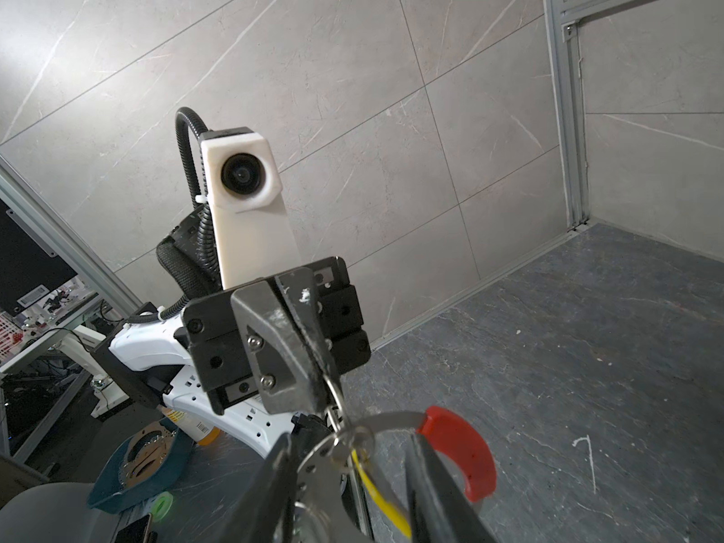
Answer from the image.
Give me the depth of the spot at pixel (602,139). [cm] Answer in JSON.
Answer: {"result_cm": 66.9}
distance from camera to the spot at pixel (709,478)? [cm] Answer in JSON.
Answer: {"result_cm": 35.8}
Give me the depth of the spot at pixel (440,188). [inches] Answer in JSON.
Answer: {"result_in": 27.9}
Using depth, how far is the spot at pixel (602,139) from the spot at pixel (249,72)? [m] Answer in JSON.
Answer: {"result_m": 0.729}
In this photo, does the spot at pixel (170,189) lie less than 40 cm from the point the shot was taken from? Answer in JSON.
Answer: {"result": false}
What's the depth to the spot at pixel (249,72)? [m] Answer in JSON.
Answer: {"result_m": 0.537}
